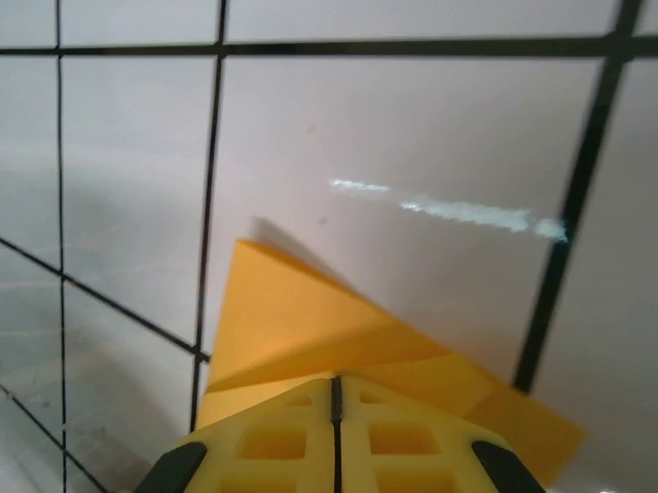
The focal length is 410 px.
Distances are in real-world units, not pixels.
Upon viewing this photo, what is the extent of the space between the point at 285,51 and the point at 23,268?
0.660 feet

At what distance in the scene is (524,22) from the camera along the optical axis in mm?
76

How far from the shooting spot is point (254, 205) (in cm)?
12.0

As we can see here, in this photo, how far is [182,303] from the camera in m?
0.145

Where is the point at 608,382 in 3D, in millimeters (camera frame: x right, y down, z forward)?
(53, 25, 76)

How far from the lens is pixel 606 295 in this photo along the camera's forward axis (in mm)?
75

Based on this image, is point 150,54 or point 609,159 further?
point 150,54

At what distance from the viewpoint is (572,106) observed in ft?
0.242

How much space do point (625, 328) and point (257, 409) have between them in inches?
2.72

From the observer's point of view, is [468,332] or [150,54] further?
[150,54]

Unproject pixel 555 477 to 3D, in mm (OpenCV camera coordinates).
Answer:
(47, 47, 83)

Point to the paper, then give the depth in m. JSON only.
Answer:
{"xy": [299, 329], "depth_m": 0.113}

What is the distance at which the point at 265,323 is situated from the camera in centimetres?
11.9

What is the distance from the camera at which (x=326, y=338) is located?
0.356 ft

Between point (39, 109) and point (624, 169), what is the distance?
225mm

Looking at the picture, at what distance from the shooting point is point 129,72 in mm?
145

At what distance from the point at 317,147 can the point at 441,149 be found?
0.108 feet

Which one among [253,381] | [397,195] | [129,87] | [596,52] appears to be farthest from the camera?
[129,87]
